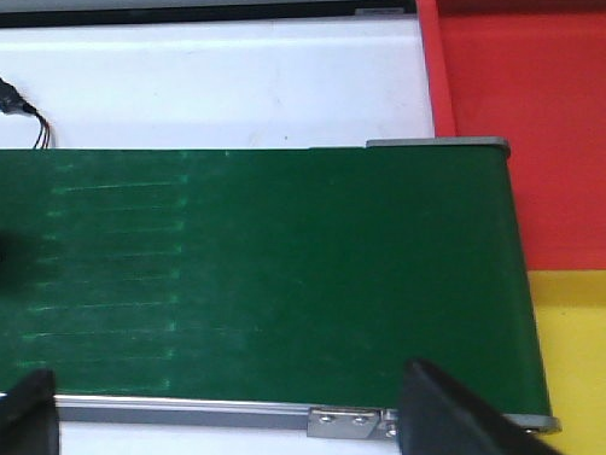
wrist image vertical delta from the gripper's centerline to the red plastic tray at (520, 44):
up: 56 millimetres
the yellow tray at (574, 301) camera depth:
356 millimetres
the yellow tray at (574, 301) lateral side relative to the gripper:
right
L/R of the red plastic tray at (520, 44) w.r.t. gripper:
right
